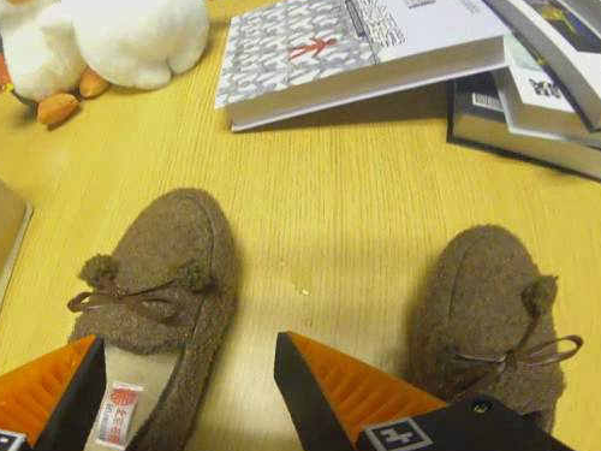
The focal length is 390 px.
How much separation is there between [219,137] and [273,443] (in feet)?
0.925

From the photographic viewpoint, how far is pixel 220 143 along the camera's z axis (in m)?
0.332

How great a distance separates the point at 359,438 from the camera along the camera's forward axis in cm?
8.1

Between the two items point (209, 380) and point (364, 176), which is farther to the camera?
point (364, 176)

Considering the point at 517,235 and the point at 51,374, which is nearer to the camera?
the point at 51,374

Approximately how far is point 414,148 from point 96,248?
27.6 cm

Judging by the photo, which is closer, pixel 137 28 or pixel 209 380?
pixel 209 380

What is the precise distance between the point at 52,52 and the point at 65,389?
0.378 meters

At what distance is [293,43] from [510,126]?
0.655 ft

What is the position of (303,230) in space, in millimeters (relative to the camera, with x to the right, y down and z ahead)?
(3, 4, 286)

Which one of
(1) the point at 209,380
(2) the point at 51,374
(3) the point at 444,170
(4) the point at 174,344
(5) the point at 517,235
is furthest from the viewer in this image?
(3) the point at 444,170

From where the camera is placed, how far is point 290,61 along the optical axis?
301mm

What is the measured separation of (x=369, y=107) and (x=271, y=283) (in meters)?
0.195

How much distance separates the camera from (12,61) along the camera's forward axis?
291 mm

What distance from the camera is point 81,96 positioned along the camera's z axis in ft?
1.259

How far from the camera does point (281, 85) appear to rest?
28.8 cm

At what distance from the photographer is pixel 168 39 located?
1.072 feet

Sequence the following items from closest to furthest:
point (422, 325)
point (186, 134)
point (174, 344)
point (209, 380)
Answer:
point (174, 344)
point (422, 325)
point (209, 380)
point (186, 134)

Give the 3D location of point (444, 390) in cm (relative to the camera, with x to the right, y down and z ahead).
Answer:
(8.0, 9.6, 17.8)

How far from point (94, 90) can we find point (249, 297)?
1.035 feet

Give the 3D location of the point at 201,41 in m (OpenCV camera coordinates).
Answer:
(-0.096, -0.225, 0.369)

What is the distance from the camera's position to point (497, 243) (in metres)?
0.206

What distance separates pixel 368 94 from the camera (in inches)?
11.60
